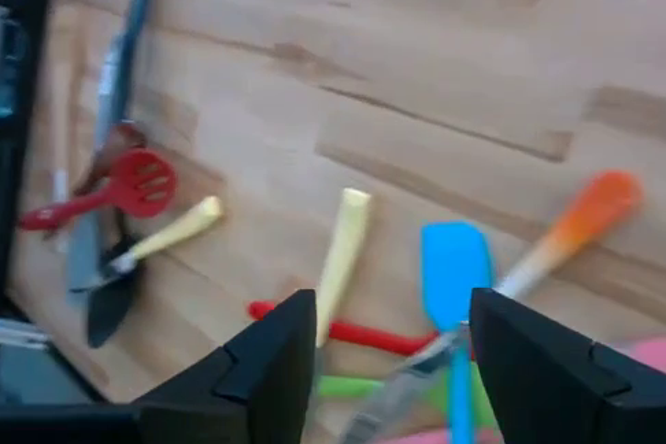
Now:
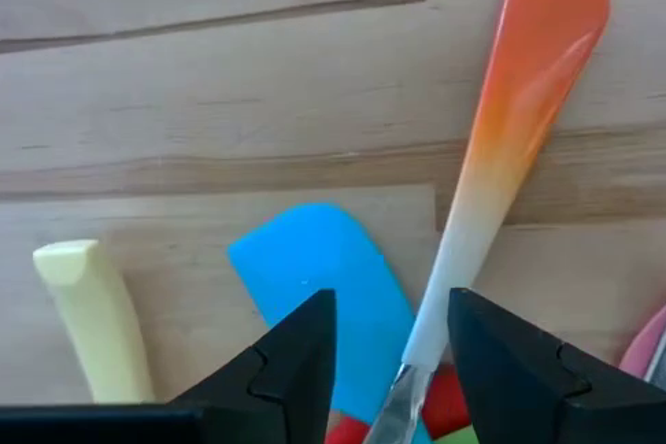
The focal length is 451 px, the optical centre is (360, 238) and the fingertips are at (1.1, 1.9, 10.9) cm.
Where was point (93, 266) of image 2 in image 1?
[365, 205]
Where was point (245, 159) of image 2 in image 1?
[448, 192]
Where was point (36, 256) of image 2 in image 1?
[344, 191]
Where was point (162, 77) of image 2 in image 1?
[430, 143]
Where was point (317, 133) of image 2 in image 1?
[483, 194]
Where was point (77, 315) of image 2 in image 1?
[347, 223]
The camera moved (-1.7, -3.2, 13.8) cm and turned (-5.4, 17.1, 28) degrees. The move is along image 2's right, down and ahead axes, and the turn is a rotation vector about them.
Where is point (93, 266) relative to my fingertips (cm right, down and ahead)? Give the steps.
Same point in image 1: (365, 205)
Lens distortion: small
Corrected for the turn = (365, 205) rotated by (5.4, -17.1, -28) degrees = (203, 196)
Disparity in x = 203 - 93 = 110 px
Pixels from centre = 203 - 360 = -157 px
Depth = (focal length * move right - pixels from centre * move ahead) / disparity = (451 * (-1.7) - (-157) * 13.8) / 110 = (-766.7 - (-2166.6)) / 110 = 1399.9 / 110 = 12.7 cm
Right of the camera = (x - centre x) * depth / focal length = (93 - 360) * 12.7 / 451 = -7.5 cm
Down from the camera = (y - centre y) * depth / focal length = (266 - 238) * 12.7 / 451 = 0.8 cm
Offset = (right, down, depth) - fingertips = (-7.5, 0.8, 12.7) - (1.1, 1.9, 10.9) = (-8.6, -1.1, 1.8) cm
Is that point where the fingertips would close? no
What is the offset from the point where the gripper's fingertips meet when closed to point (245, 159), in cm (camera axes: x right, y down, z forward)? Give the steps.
Same point in image 1: (448, 192)
Lens distortion: small
Corrected for the turn = (448, 192) rotated by (5.4, -17.1, -28) degrees = (275, 146)
Disparity in x = 275 - 245 = 30 px
Pixels from centre = 275 - 360 = -85 px
Depth = (focal length * move right - pixels from centre * move ahead) / disparity = (451 * (-1.7) - (-85) * 13.8) / 30 = (-766.7 - (-1173)) / 30 = 406.3 / 30 = 13.5 cm
Right of the camera = (x - centre x) * depth / focal length = (245 - 360) * 13.5 / 451 = -3.4 cm
Down from the camera = (y - centre y) * depth / focal length = (159 - 238) * 13.5 / 451 = -2.4 cm
Offset = (right, down, depth) - fingertips = (-3.4, -2.4, 13.5) - (1.1, 1.9, 10.9) = (-4.5, -4.3, 2.6) cm
Is that point where the fingertips would close? no
